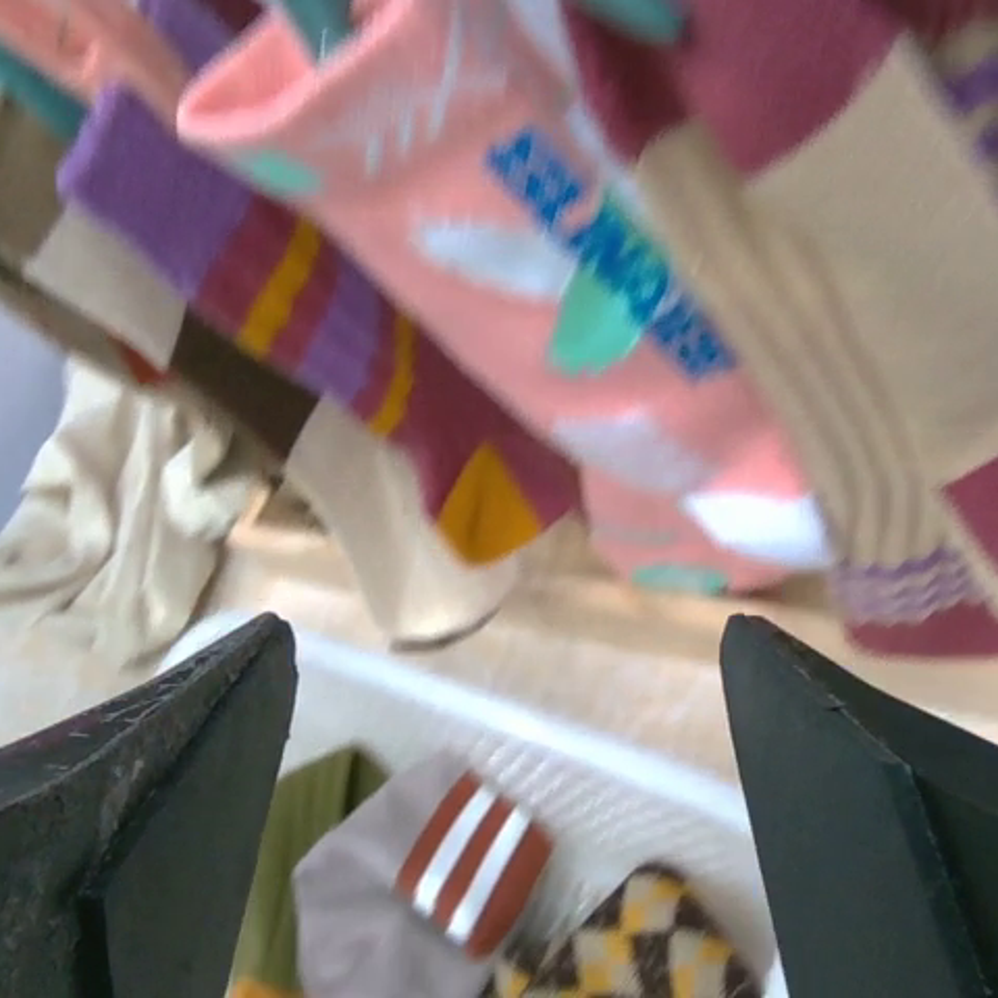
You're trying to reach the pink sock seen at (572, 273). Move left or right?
Right.
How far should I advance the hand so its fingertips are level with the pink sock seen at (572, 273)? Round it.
4 in.
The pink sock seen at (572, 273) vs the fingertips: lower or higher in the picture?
Higher.
